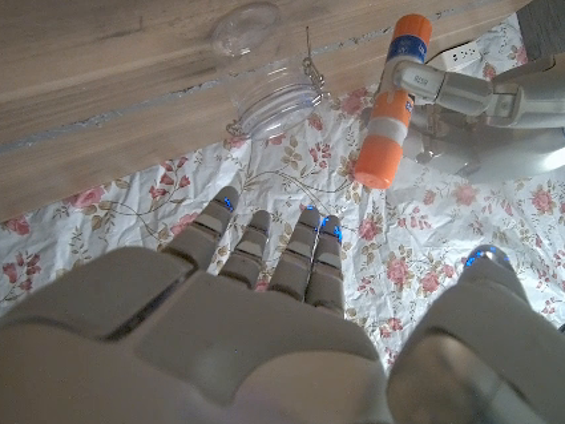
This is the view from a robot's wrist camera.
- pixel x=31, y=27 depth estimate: 19.5 cm
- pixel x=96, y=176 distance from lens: 49.3 cm
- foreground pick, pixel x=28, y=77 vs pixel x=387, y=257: pixel x=28, y=77
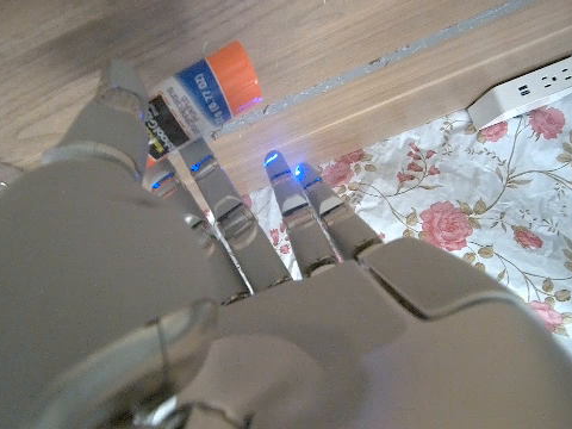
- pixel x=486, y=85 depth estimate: 43.6 cm
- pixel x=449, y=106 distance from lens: 46.8 cm
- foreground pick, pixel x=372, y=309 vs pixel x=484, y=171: pixel x=372, y=309
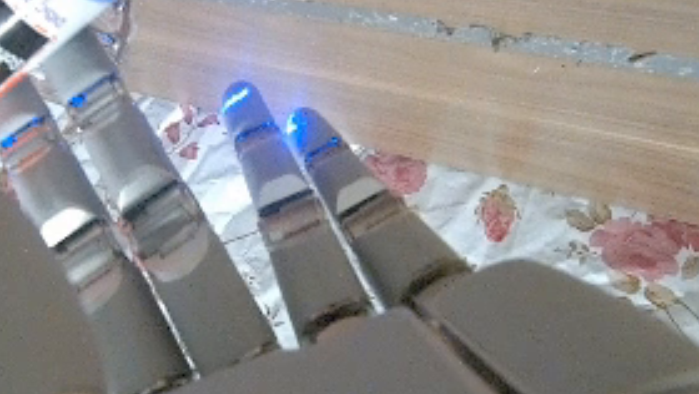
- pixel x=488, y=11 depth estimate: 27.1 cm
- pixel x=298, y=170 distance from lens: 13.7 cm
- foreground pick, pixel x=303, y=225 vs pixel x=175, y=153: pixel x=303, y=225
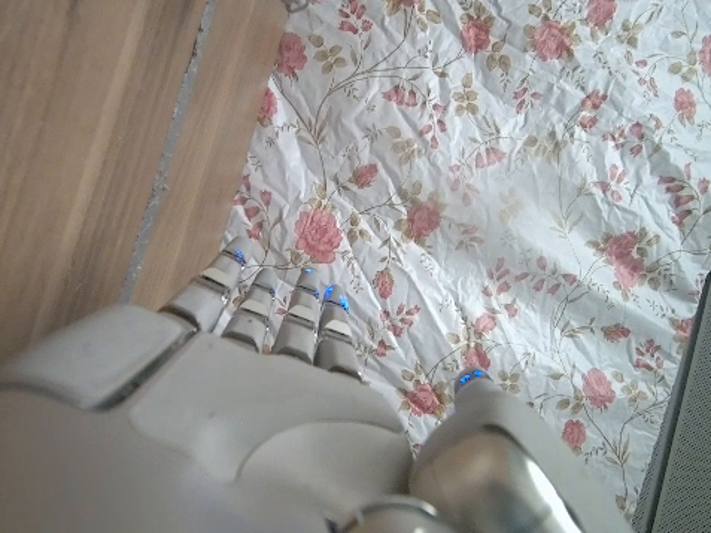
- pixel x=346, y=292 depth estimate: 53.6 cm
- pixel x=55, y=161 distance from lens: 14.3 cm
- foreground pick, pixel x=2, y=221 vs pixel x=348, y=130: pixel x=2, y=221
